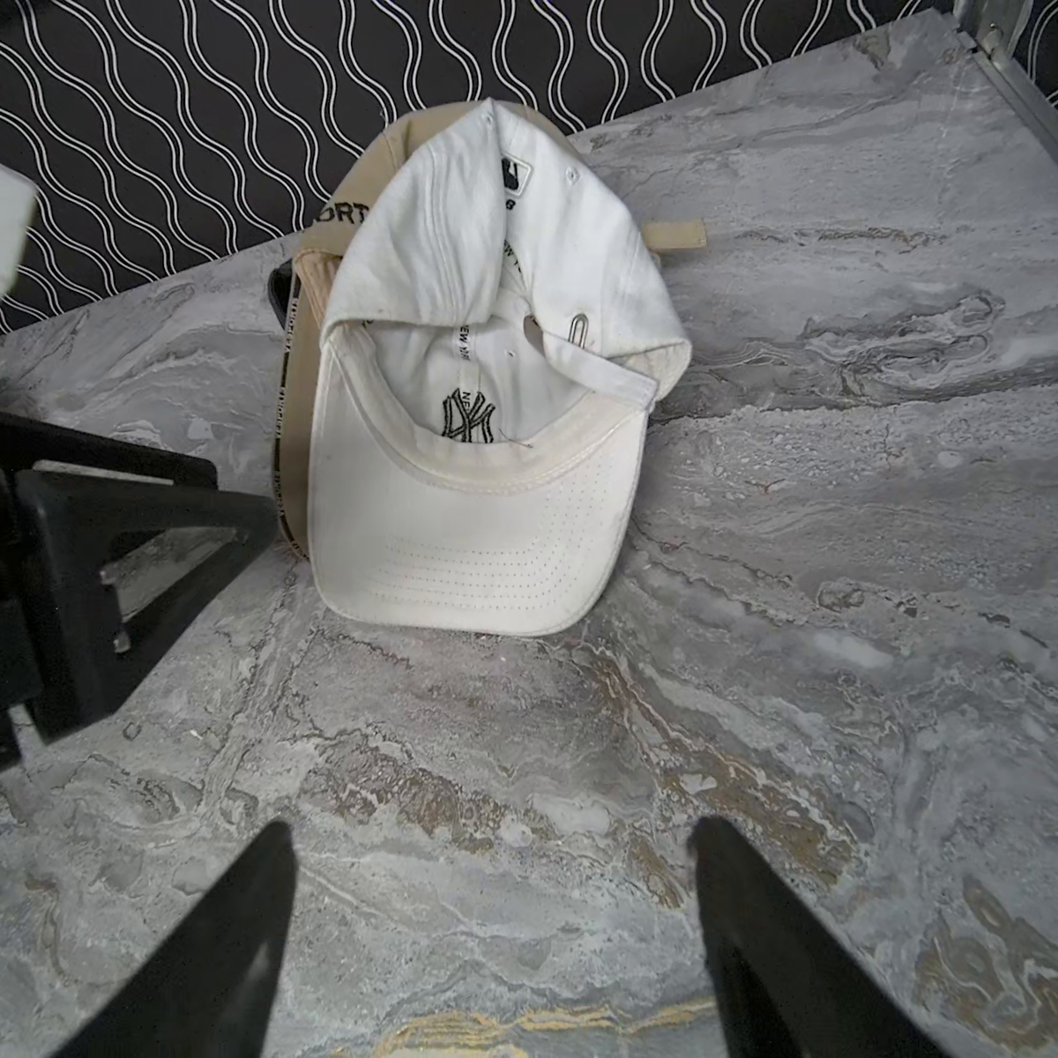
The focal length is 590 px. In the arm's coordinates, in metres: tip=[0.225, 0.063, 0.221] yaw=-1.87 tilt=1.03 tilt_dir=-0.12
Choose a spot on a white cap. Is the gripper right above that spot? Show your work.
White cap: at (505, 346)
Spot straight below the gripper: (636, 886)
Offset right in the image ≈ -0.044 m
Offset up in the image ≈ 0.266 m
Image right, in the arm's axes = (cos(yaw), sin(yaw)) = (cos(-1.87), sin(-1.87)) = (-0.295, -0.956)
Image up, in the arm's axes = (-sin(yaw), cos(yaw)) = (0.956, -0.295)
Move = offset right * image right + offset up * image up = -0.044 * (-0.295, -0.956) + 0.266 * (0.956, -0.295) = (0.267, -0.036) m
Goal = tip + move = (0.225, 0.063) + (0.267, -0.036) = (0.492, 0.027) m
Length of the move = sqrt(0.267^2 + (-0.036)^2) = 0.269 m
Lined up (within 0.02 m)? 0.269 >= 0.02, so no
